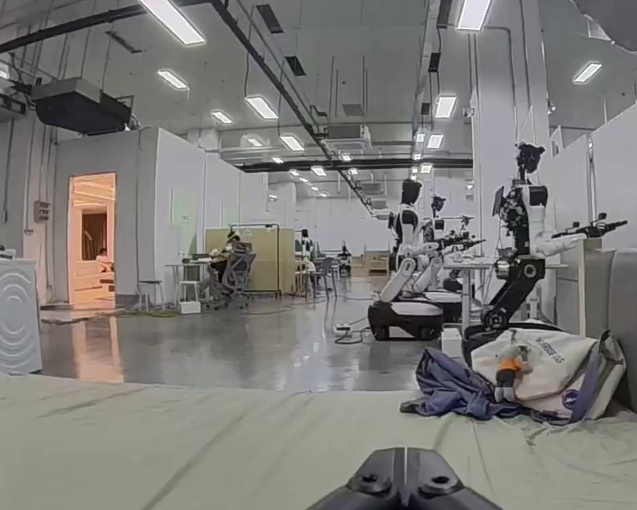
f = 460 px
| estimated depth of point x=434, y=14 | 572 cm. |
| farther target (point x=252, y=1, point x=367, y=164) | Point x=367, y=164. |
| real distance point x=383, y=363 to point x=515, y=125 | 420 cm. |
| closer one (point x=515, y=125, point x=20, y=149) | Point x=515, y=125. |
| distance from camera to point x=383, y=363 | 351 cm. |
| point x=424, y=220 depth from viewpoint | 481 cm. |
